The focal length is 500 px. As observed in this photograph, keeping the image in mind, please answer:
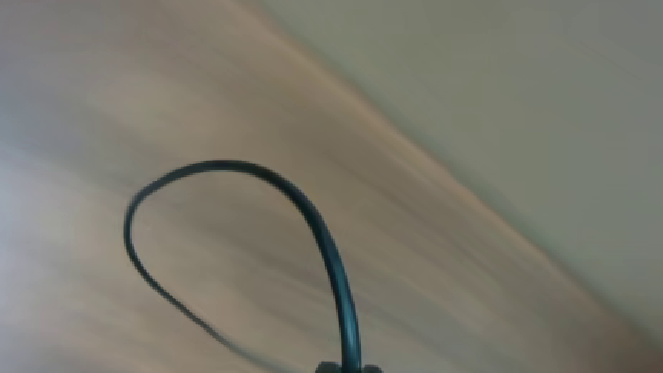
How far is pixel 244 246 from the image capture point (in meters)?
0.461

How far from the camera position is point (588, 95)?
0.507 meters

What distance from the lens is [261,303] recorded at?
45.3 cm

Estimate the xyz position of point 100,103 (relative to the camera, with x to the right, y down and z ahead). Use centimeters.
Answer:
(-19.3, -6.9, 42.8)

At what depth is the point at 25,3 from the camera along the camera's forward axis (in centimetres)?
41.9

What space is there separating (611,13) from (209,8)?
0.382 metres

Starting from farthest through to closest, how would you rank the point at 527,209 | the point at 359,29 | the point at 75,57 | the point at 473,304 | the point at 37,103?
the point at 527,209, the point at 473,304, the point at 359,29, the point at 75,57, the point at 37,103

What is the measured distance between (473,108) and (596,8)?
0.170m

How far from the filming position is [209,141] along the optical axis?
0.474 meters

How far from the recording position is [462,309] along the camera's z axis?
59.7 centimetres

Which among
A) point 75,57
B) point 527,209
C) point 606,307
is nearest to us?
point 75,57

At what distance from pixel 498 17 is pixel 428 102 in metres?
0.138

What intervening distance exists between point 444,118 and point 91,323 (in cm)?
43.3

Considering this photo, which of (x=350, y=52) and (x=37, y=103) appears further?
(x=350, y=52)

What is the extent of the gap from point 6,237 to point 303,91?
0.314m

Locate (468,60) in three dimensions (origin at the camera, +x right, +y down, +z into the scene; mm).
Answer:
(146, -133, 528)

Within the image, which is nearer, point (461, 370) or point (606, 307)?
point (461, 370)

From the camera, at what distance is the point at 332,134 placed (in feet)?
1.843

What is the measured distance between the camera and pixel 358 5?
52.5 centimetres

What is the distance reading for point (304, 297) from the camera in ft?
1.573

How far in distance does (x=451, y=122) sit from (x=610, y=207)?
23.6 cm

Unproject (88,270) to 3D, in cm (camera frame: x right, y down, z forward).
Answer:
(-18.4, 6.4, 38.2)

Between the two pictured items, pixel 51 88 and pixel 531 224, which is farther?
pixel 531 224
